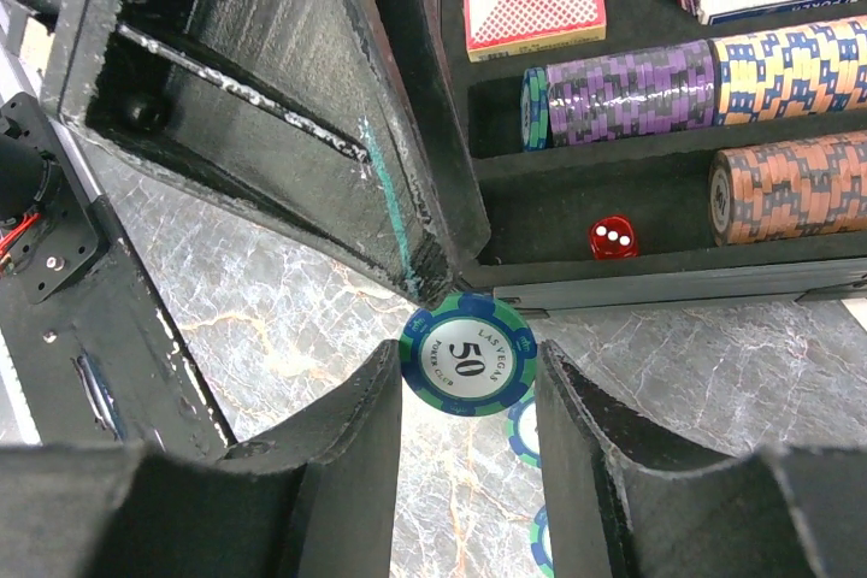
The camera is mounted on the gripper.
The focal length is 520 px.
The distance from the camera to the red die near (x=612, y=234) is 0.22 metres.
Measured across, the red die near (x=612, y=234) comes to 0.02 metres.
